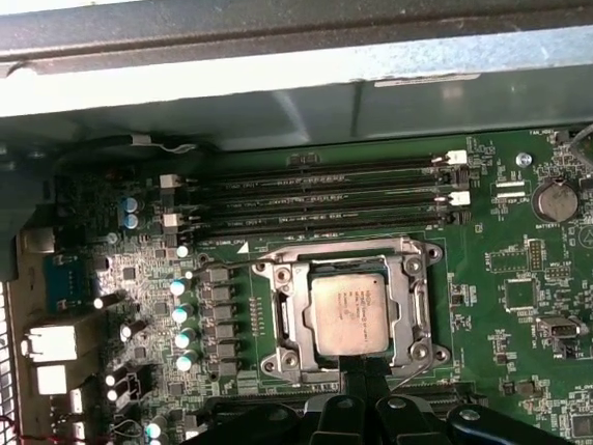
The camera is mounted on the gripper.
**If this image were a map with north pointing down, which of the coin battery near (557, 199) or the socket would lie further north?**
the socket

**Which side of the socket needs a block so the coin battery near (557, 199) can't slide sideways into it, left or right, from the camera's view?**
right

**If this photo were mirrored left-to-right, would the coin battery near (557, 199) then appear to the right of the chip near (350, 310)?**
no

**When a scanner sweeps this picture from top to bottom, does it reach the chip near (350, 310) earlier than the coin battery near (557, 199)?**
no

